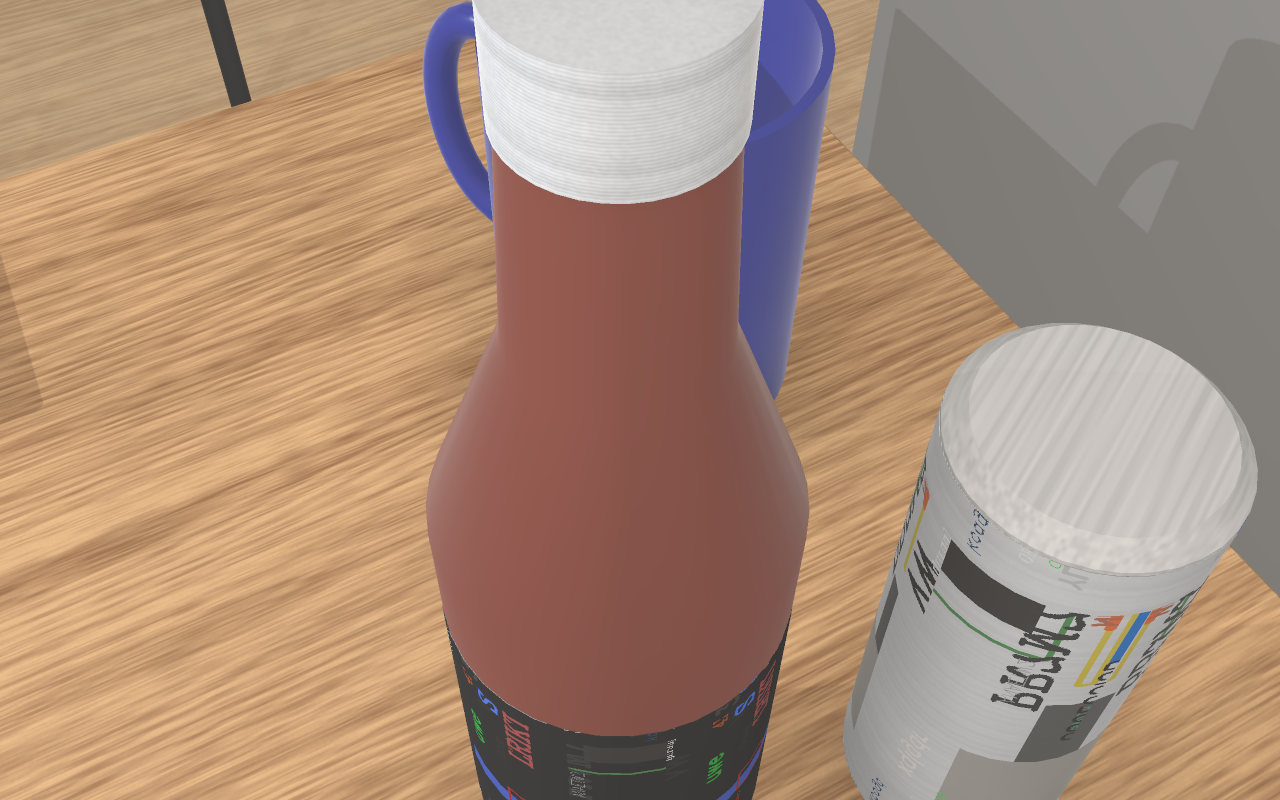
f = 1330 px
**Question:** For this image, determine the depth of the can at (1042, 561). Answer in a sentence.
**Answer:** The camera is separated from the can at (1042, 561) by 21.4 centimeters.

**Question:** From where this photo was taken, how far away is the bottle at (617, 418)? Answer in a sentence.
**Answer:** The bottle at (617, 418) lies at roughly 16.7 centimeters from the camera.

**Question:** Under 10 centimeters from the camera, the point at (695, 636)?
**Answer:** no

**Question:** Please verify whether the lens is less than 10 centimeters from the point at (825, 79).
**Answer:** no

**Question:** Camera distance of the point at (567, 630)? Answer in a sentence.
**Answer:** The z-distance from the camera to the point at (567, 630) is 18.7 centimeters.

